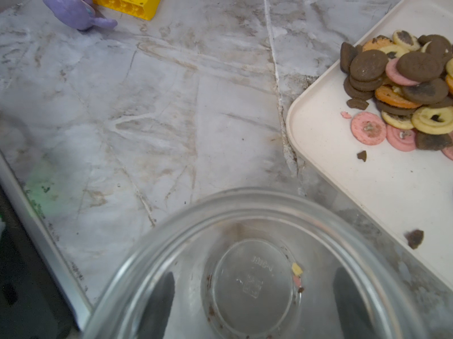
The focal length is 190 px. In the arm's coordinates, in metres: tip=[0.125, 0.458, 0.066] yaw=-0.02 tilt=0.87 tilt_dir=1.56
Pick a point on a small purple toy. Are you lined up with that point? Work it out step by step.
Small purple toy: at (74, 12)
Going straight down, the gripper lands at: (256, 270)
Error right in the image ~ -0.190 m
Error up in the image ~ 0.226 m
Image right, in the arm's axes = (cos(yaw), sin(yaw)) = (cos(-0.02), sin(-0.02)) = (1.000, -0.020)
Image up, in the arm's axes = (-sin(yaw), cos(yaw)) = (0.020, 1.000)
Move = error right * image right + error up * image up = -0.190 * (1.000, -0.020) + 0.226 * (0.020, 1.000) = (-0.185, 0.230) m
New position = tip + move = (0.125, 0.458) + (-0.185, 0.230) = (-0.060, 0.688) m
Distance to move = sqrt((-0.185)**2 + 0.230**2) = 0.295 m
Lined up (within 0.02 m)? 0.295 >= 0.02, so no
